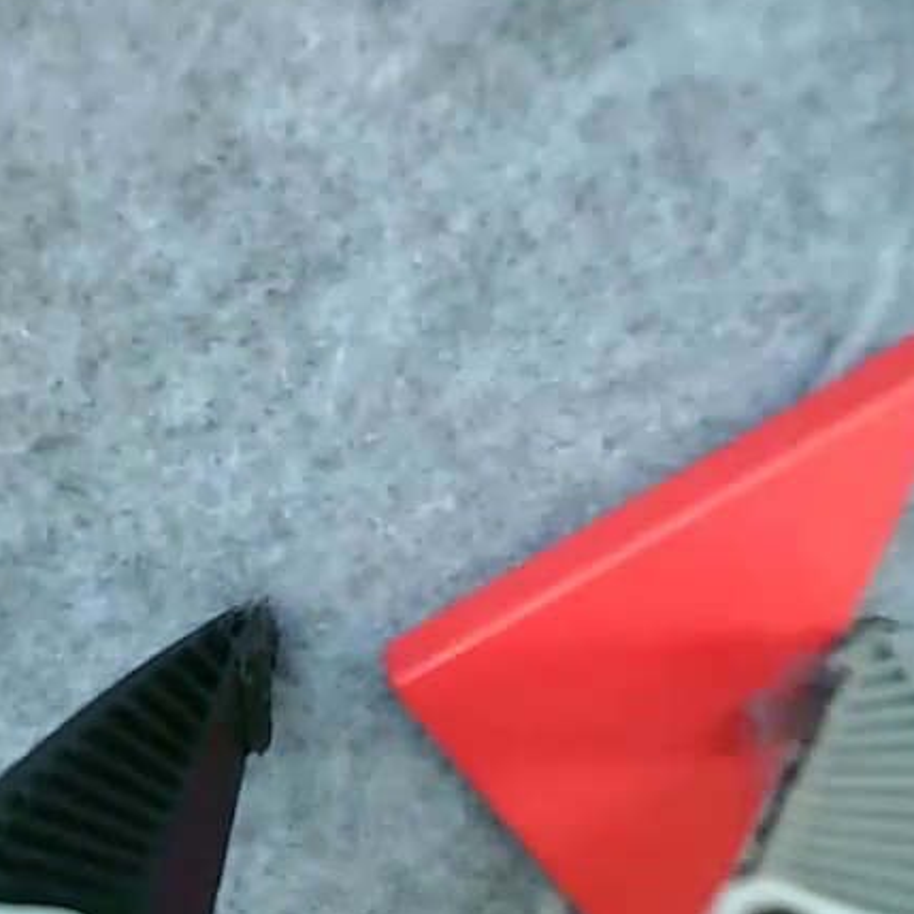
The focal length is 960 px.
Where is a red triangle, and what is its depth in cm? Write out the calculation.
Pixel: (586, 687)
Opposite edges: (509, 827), (910, 487)
Size in pixels = sqrt((910 - 509)^2 + (827 - 487)^2) = 526 px
Actual size: about 5.9 cm
Depth = focal length * actual size / size in pixels = 960 * 5.9 / 526 = 10.8 cm
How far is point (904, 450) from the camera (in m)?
0.098
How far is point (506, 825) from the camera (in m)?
0.128
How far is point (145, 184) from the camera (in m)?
0.093
